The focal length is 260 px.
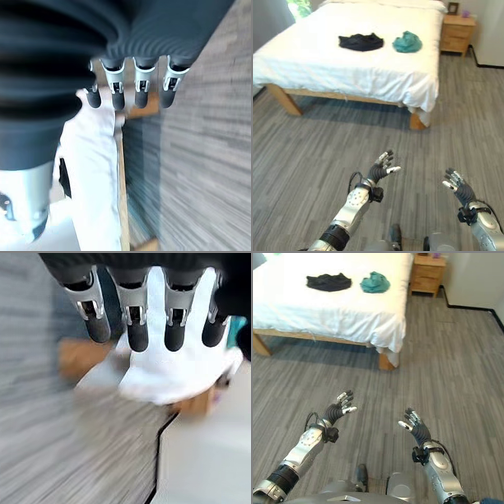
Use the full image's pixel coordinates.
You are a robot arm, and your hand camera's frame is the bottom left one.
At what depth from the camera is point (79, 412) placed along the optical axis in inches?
45.65

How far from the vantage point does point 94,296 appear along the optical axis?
6.40 inches

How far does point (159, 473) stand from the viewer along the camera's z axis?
6.838 feet

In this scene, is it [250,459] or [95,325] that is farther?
[250,459]

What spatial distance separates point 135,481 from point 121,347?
4.104ft

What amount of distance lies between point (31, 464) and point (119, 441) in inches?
23.86

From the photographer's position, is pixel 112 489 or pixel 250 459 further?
pixel 250 459

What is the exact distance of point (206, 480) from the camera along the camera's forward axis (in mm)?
1918

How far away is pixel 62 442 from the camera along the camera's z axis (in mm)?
1086

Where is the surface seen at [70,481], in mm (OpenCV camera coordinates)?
(-238, 453, 1158)

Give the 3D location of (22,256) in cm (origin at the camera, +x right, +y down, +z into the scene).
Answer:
(-29.0, -35.1, 86.0)

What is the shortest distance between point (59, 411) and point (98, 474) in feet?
1.587

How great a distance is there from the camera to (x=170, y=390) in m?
0.792

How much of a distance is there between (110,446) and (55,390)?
1.759ft

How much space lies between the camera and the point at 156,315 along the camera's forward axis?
0.773m

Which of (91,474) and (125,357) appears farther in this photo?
(91,474)

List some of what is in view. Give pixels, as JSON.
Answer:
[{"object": "bed", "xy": [181, 367]}]

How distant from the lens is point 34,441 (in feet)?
3.189
